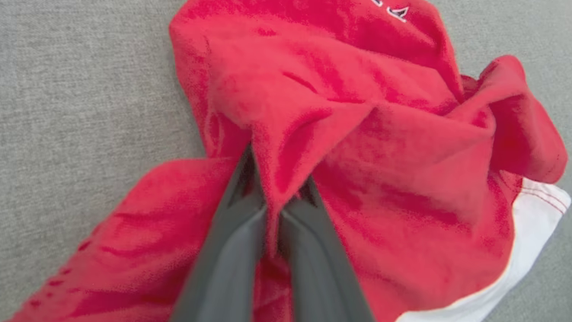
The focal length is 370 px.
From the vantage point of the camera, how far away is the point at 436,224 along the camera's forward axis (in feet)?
0.525

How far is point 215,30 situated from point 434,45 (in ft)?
0.326

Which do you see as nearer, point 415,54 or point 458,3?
point 415,54

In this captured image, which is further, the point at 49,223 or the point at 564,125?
the point at 564,125

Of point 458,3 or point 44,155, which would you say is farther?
point 458,3

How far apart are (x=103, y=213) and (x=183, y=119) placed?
0.161 ft

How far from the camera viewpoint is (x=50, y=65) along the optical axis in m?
0.135

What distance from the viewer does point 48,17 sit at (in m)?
0.140

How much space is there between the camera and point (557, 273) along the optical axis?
0.256m

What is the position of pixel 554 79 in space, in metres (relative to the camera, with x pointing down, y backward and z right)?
(-0.072, -0.332, 0.235)

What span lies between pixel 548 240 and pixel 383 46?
18.9cm

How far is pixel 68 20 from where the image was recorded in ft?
0.471

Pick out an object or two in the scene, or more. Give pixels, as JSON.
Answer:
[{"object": "shorts", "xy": [353, 97]}]

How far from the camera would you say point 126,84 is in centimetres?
14.7

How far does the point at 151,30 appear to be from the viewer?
6.28 inches

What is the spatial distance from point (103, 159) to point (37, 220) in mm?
30

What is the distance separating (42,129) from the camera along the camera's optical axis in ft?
0.419

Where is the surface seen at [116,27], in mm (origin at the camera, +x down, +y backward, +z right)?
(-58, -152, -73)
